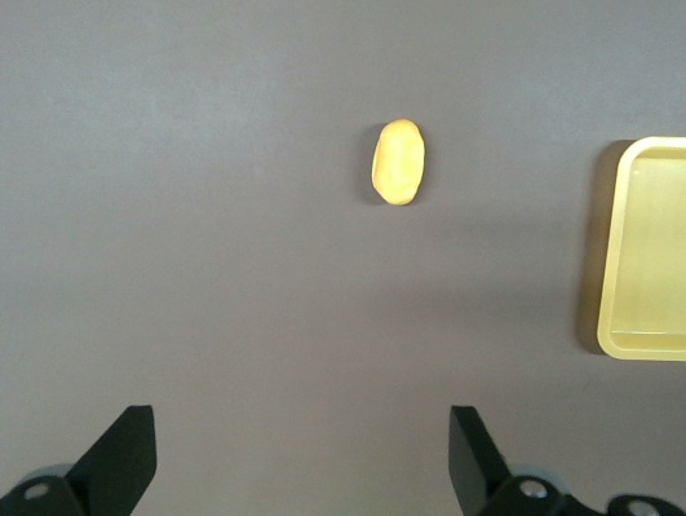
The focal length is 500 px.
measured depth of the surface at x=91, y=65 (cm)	57.6
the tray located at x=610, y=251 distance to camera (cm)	58.6
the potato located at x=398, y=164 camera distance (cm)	53.8
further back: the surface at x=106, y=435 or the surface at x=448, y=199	surface at x=448, y=199
